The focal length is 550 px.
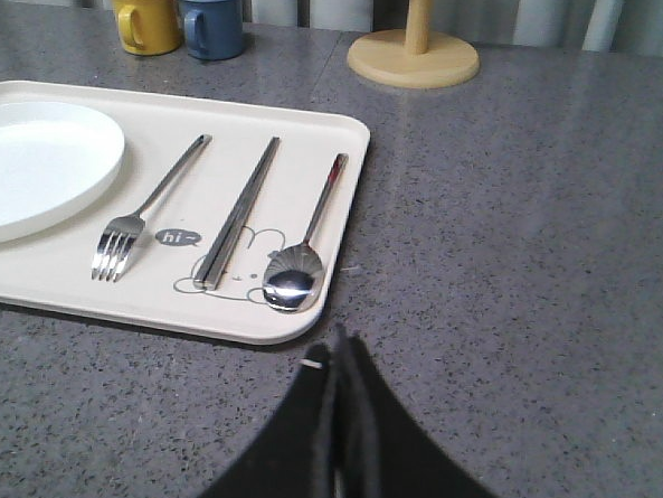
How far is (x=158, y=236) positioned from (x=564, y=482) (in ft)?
0.926

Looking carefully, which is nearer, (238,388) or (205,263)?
(238,388)

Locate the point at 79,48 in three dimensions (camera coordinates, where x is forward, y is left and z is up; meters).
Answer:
(0.630, 0.289, 0.230)

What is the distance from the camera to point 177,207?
0.407 meters

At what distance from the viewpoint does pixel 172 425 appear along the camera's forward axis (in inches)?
10.81

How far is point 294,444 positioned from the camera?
0.253 ft

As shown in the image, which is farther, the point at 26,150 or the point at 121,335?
the point at 26,150

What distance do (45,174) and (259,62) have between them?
0.278 m

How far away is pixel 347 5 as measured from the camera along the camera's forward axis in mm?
682

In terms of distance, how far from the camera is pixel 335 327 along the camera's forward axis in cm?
32.5

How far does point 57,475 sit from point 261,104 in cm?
37.6

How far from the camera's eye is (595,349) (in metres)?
0.315

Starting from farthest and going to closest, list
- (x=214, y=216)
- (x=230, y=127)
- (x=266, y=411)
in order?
(x=230, y=127), (x=214, y=216), (x=266, y=411)

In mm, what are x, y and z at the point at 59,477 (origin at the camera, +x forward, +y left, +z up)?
(254, 123, -103)

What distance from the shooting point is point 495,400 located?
28.9cm

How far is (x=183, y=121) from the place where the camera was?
50.2 cm

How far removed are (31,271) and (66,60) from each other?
348 mm
